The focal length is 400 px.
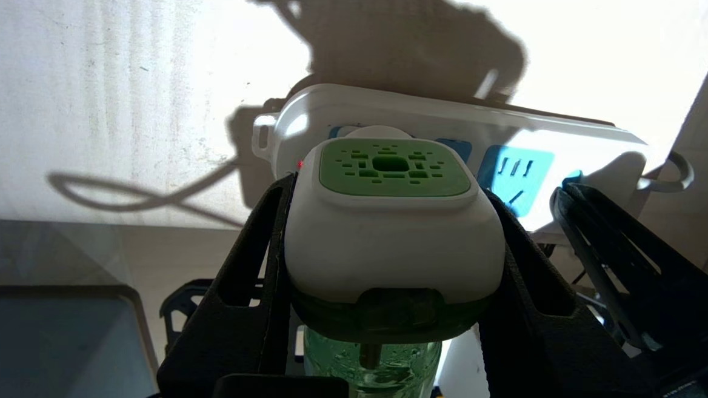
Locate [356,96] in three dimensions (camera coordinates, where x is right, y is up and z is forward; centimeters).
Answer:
(0.1, 4.4, 16.9)

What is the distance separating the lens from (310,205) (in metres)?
0.085

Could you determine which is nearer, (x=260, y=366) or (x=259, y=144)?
(x=260, y=366)

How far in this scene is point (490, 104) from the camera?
0.680ft

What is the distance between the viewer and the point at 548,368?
0.220ft

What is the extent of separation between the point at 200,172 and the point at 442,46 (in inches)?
5.58

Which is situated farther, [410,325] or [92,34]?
[92,34]

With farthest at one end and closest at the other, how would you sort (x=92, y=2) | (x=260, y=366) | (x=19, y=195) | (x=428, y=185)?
1. (x=19, y=195)
2. (x=92, y=2)
3. (x=428, y=185)
4. (x=260, y=366)

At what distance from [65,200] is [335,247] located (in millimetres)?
209

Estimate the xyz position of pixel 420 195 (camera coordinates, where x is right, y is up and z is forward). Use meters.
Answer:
(0.014, 0.001, 0.085)

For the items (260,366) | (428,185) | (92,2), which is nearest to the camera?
(260,366)

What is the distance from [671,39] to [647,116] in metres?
0.039

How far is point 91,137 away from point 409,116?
16.3cm

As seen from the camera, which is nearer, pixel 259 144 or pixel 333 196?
pixel 333 196

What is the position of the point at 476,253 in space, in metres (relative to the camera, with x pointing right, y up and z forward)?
(0.026, -0.012, 0.083)

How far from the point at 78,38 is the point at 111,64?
1.8 centimetres

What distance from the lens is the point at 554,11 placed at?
0.192m

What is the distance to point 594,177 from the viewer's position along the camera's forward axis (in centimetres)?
20.7

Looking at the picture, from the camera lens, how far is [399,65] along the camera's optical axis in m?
0.196

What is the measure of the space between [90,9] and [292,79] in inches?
3.80

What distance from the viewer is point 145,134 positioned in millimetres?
203

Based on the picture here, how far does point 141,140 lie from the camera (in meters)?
0.205

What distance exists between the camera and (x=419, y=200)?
8.4 centimetres
